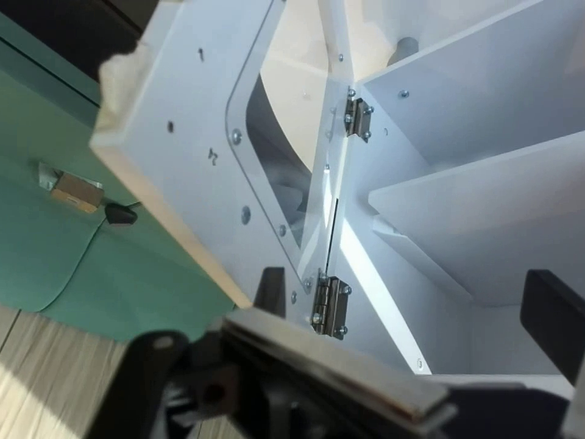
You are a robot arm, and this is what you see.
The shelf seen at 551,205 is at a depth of 12.9 in.
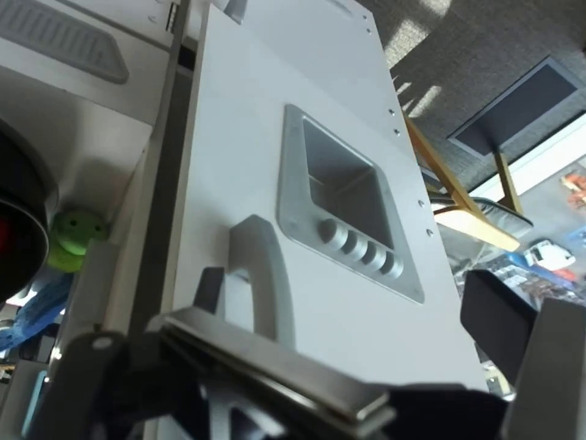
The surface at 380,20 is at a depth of 57.9 in.
